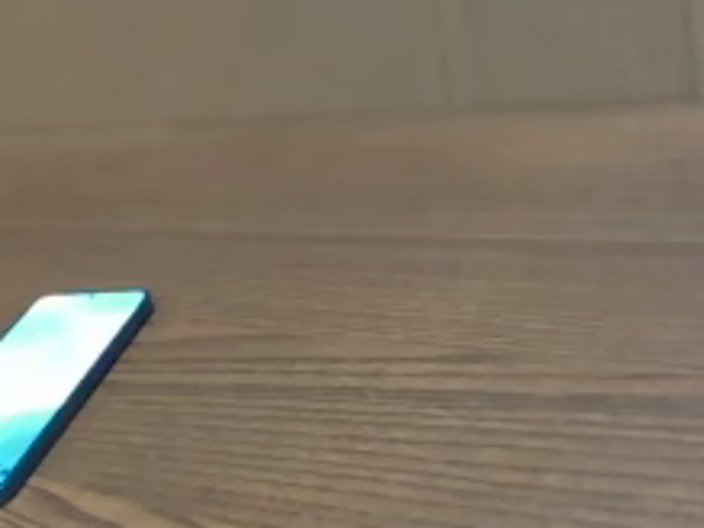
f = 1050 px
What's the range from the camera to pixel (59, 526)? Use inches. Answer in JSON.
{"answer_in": 16.0}

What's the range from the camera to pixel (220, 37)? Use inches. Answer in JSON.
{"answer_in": 29.4}

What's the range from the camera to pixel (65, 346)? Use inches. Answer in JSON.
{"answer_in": 20.2}

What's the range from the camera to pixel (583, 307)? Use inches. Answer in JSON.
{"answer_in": 18.3}

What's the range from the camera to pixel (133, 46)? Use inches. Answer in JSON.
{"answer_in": 31.0}

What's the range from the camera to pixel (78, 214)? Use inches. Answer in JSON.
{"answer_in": 27.1}

